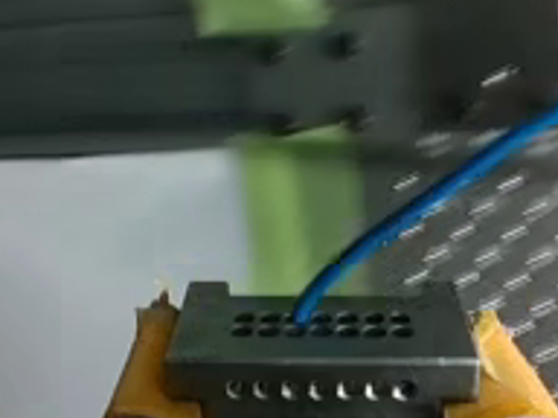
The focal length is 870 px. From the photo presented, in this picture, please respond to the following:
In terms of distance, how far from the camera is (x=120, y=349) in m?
0.42

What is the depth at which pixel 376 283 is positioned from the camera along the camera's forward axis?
0.36 m

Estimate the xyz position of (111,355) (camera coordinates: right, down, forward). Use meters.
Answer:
(-0.079, 0.070, 0.419)

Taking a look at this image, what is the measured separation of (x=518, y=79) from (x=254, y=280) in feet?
0.46

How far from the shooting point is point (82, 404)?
0.44 meters

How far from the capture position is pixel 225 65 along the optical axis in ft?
1.17

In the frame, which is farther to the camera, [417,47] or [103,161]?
[103,161]

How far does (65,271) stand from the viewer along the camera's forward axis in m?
0.41

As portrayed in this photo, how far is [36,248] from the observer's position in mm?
413

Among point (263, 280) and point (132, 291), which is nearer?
point (263, 280)

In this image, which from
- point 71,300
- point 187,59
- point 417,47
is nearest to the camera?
point 417,47

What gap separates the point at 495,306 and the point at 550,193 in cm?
5.1

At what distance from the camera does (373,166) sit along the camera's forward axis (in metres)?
0.34

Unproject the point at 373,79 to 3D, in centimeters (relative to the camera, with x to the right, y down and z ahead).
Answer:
(3.6, -4.9, 33.2)

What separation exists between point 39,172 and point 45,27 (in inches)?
2.53

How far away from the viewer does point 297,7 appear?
33.4 cm

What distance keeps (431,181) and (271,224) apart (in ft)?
0.23
